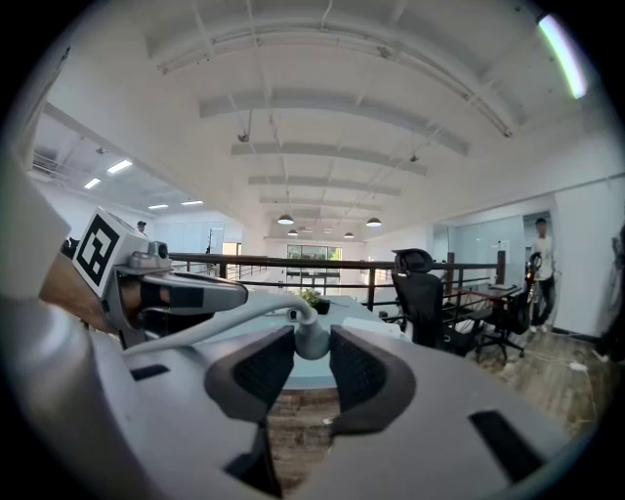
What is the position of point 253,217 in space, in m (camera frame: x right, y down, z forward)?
(-2.546, -1.427, 5.742)

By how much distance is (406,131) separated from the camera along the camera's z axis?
7.206 feet

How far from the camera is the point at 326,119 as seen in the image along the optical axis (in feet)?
7.777

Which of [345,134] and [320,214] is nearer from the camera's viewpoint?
[345,134]

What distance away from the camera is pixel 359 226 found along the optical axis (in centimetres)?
629.7

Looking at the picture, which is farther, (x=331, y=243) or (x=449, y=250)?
(x=331, y=243)

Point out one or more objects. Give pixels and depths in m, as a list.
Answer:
- white dryer plug (309, 336): 0.095 m

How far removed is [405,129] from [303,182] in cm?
336.9

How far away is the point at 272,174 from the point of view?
4.456 meters

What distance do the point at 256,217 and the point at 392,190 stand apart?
215.97 inches

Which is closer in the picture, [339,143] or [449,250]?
[339,143]

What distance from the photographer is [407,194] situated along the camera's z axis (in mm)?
4598

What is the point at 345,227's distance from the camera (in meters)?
6.255

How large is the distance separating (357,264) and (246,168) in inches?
180.49

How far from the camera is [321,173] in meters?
4.428

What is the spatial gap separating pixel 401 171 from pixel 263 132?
3.957 metres

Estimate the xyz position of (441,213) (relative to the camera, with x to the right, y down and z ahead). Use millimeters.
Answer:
(3489, -1059, 3252)

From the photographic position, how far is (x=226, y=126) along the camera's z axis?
2299 millimetres
